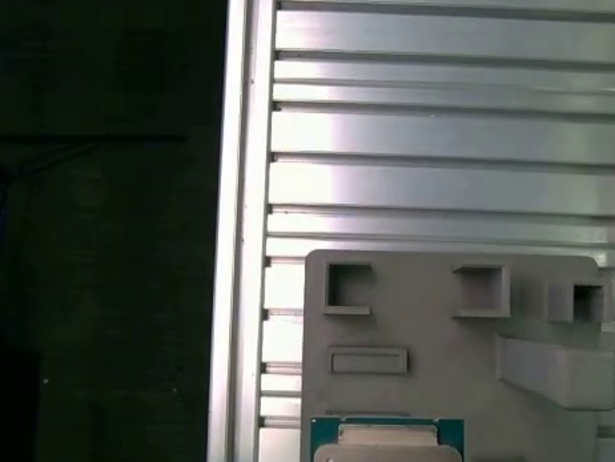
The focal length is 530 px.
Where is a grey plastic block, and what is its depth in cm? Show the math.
Location: (577, 377)
Endpoints: (552, 400), (560, 344)
Apparent size = √((560 − 552)² + (400 − 344)²) = 57 px
True size ≈ 2.8 cm
Distance = focal length × true size ÷ apparent size = 530 × 2.8 ÷ 57 = 26.0 cm
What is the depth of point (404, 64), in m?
0.41
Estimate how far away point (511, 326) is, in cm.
39.1
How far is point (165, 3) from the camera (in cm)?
126.9
